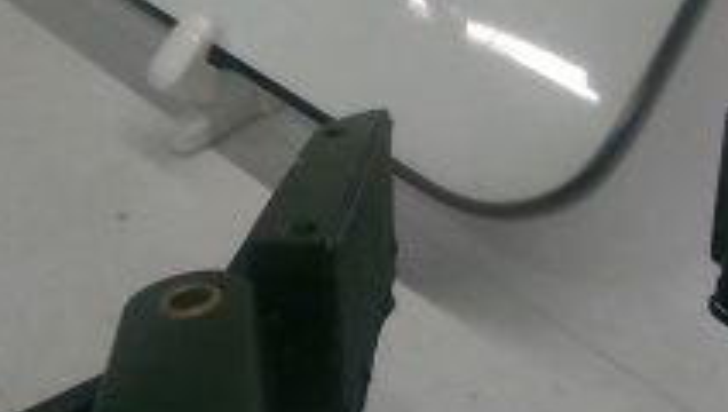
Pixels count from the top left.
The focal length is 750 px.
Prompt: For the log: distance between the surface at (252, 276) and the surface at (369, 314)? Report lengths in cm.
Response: Approximately 1.7 centimetres.

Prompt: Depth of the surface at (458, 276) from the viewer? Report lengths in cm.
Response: 19.0 centimetres from the camera.

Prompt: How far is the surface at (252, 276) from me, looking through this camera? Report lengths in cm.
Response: 7.6 centimetres, roughly.

